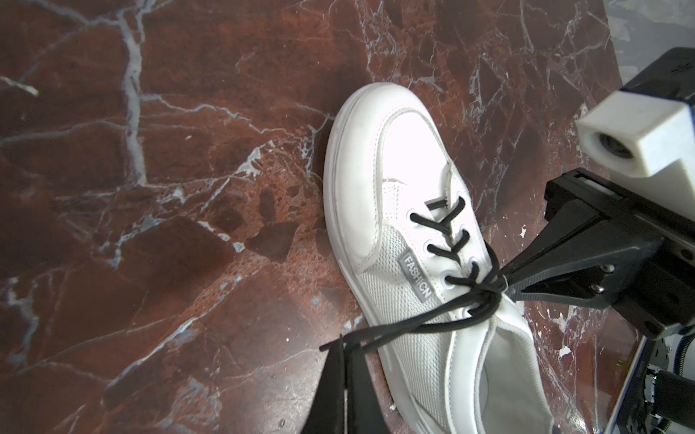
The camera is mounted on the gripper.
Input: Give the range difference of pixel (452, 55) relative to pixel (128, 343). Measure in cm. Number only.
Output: 12
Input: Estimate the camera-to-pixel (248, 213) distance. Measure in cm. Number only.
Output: 15
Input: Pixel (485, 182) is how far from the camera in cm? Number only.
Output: 25
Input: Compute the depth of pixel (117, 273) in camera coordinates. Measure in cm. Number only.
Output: 12
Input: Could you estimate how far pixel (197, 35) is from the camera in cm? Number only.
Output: 14
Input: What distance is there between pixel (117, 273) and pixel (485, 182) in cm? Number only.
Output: 29
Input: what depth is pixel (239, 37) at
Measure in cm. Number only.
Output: 15
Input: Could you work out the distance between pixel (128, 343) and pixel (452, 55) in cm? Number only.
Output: 31
